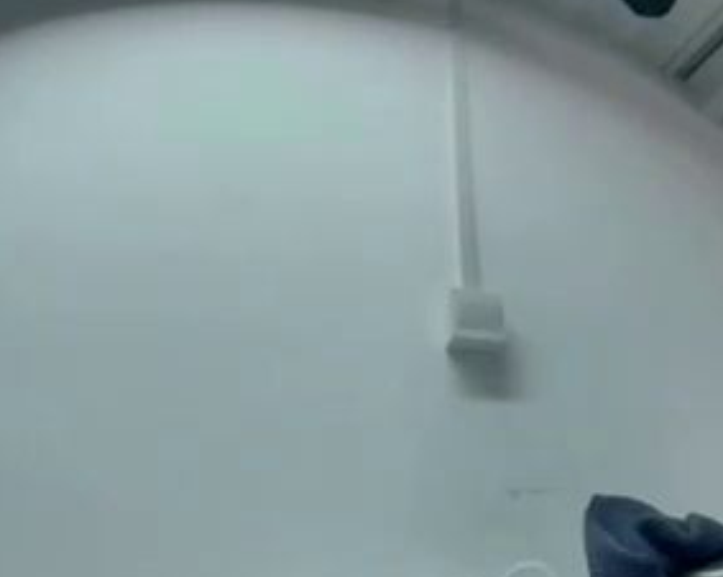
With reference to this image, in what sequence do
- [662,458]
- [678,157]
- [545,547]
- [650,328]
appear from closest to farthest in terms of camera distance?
[545,547], [662,458], [650,328], [678,157]

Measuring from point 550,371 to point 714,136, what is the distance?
54.92 inches

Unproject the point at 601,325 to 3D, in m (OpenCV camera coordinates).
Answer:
(0.435, 0.047, 0.631)

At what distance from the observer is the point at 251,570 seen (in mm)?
425

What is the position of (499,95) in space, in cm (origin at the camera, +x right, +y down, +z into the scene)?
(28.9, -48.3, 92.1)

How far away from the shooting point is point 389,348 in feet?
1.897

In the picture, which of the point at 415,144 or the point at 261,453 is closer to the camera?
the point at 261,453

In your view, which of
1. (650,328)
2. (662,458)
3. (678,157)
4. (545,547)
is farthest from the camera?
(678,157)

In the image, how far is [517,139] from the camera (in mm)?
848

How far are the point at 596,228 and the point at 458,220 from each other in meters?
0.319

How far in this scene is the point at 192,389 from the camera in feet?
1.765

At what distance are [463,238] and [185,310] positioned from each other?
1.461 feet

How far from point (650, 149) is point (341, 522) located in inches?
48.42

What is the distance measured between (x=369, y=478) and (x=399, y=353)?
0.608 feet

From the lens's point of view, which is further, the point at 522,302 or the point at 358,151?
the point at 358,151

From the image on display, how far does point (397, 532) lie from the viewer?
0.447 meters

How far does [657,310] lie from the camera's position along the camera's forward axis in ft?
2.185

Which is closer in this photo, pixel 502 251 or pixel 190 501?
pixel 190 501

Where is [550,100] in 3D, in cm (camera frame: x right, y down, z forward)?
(43.8, -52.4, 95.6)

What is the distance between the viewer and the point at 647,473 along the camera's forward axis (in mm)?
486

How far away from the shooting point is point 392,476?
48.5cm

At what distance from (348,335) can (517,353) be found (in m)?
0.265

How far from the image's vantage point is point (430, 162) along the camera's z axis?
2.530 feet
